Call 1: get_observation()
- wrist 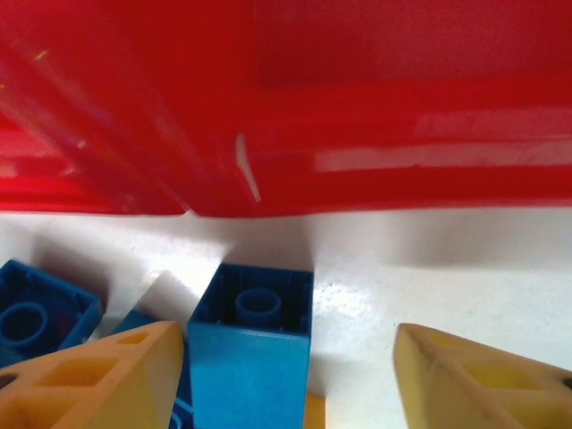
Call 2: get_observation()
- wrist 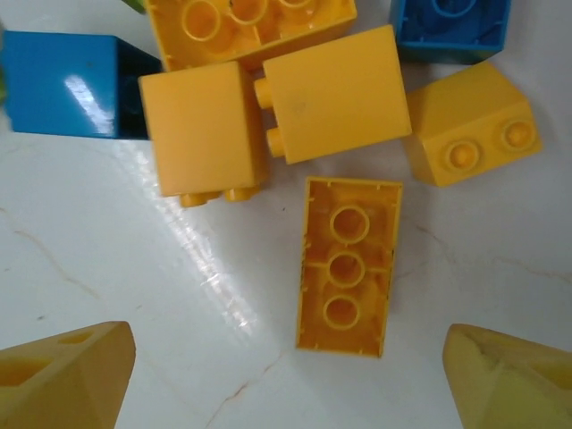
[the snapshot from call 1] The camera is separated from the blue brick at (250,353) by 0.090 meters.
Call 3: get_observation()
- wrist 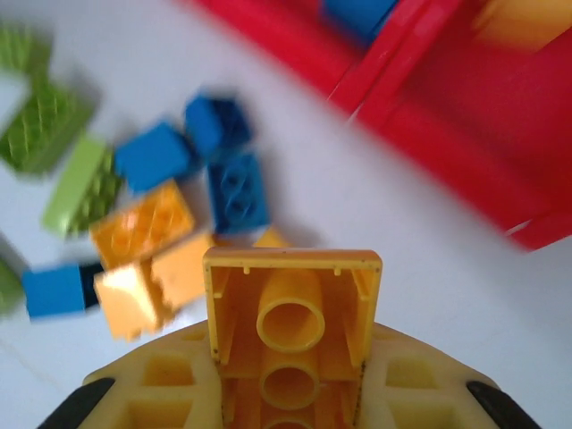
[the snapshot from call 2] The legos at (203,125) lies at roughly 0.108 meters from the camera.
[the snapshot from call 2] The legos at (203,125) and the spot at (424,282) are 0.104 meters apart.
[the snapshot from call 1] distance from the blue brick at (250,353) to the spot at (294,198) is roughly 0.046 meters
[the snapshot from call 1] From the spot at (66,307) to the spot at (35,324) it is 0.010 meters.
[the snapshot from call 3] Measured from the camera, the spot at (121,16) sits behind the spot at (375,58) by 0.078 meters.
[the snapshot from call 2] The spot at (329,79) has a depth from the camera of 0.101 meters.
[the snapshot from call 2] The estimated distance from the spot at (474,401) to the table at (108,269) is 0.146 meters.
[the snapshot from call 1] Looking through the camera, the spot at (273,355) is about 0.090 meters away.
